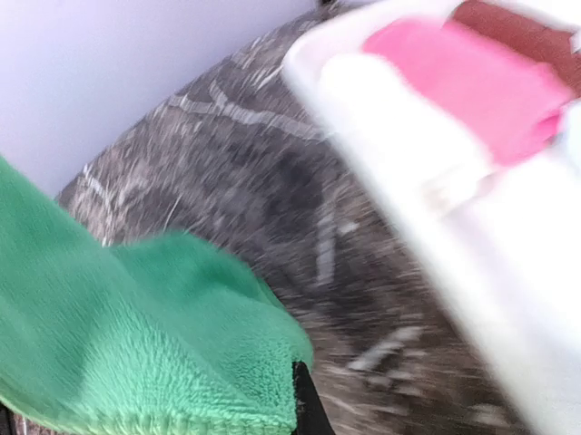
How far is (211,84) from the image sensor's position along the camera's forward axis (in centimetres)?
38.1

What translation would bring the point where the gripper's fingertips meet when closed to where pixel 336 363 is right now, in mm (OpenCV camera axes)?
(28, 26, 58)

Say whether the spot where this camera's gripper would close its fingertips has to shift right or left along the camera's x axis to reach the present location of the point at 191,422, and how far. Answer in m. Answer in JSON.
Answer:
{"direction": "left", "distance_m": 0.021}

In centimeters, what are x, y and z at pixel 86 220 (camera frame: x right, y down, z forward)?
(-21.8, 0.3, 30.1)

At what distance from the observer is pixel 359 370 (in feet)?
0.478

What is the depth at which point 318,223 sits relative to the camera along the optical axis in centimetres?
20.6

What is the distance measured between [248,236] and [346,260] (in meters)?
0.072

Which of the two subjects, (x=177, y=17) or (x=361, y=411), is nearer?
(x=361, y=411)

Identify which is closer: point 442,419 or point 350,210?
point 442,419

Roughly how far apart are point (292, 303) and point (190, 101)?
306mm

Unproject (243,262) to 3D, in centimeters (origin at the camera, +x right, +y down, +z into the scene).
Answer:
(-2.6, 3.0, 20.7)

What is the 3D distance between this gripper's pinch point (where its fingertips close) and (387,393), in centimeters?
7.6

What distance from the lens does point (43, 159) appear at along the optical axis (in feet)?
1.228

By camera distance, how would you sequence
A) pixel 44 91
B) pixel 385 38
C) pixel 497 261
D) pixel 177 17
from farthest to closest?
pixel 177 17 > pixel 44 91 > pixel 385 38 > pixel 497 261

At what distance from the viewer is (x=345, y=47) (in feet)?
0.734

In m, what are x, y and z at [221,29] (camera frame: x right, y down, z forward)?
(-0.100, -0.310, 0.440)

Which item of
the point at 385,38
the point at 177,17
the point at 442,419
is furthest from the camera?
the point at 177,17

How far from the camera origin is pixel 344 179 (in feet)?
0.723

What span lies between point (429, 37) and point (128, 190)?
1.019 feet

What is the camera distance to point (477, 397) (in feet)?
0.382

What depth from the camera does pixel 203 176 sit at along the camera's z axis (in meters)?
0.272

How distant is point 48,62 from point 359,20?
40.2cm

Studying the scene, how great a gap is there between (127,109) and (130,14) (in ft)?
0.483

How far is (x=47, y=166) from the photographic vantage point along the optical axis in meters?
0.385

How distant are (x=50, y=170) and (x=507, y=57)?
565mm

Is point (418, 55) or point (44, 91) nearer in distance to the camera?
point (418, 55)

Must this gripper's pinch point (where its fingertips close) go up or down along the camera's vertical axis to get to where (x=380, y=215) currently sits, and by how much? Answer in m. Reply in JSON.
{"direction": "up", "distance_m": 0.054}
